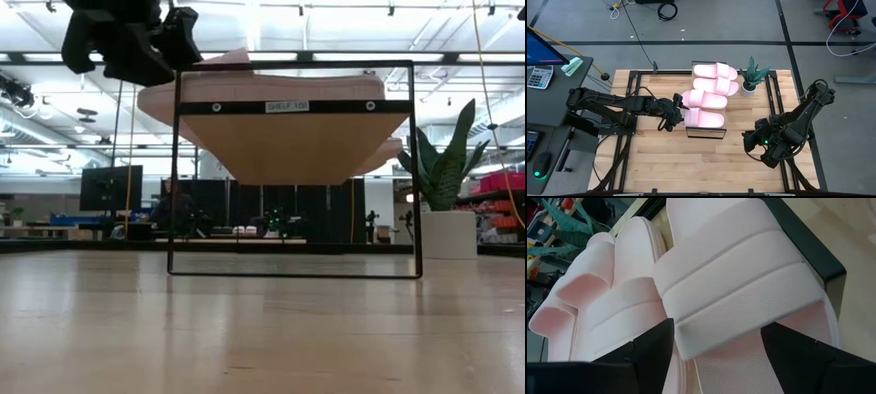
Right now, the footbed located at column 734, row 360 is 0.030 meters from the gripper tips.
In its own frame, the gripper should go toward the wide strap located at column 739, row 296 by 0.011 meters to the right and 0.022 meters up.
